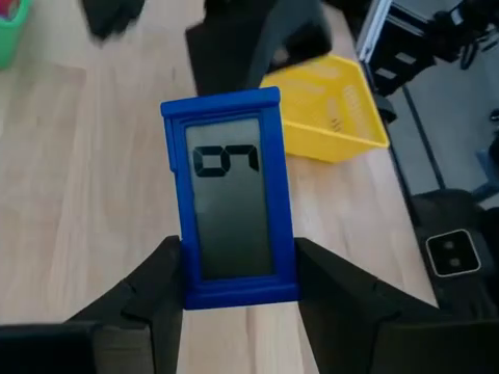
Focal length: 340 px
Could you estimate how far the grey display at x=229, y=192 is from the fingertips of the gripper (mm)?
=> 21 mm from the fingertips.
